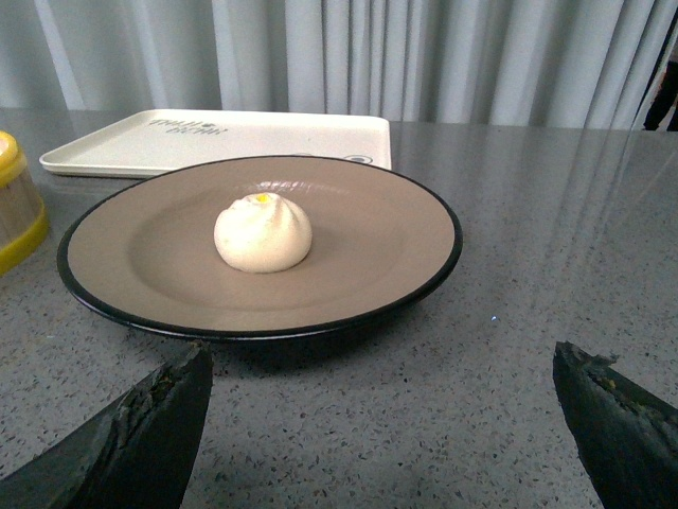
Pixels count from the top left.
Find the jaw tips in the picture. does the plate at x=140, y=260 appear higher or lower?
Higher.
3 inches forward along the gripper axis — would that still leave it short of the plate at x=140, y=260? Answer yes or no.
Yes.
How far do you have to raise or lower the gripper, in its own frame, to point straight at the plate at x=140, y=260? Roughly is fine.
Down: 0.05 metres.
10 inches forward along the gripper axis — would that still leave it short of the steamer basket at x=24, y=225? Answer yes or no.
No.
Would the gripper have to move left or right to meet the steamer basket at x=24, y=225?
Left.
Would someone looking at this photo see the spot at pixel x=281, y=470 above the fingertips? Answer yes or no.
No.
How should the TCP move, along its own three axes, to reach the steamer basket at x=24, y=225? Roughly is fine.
Left: 0.23 metres, down: 0.06 metres, forward: 0.19 metres.
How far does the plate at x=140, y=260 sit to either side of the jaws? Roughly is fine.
Left: 0.12 metres.
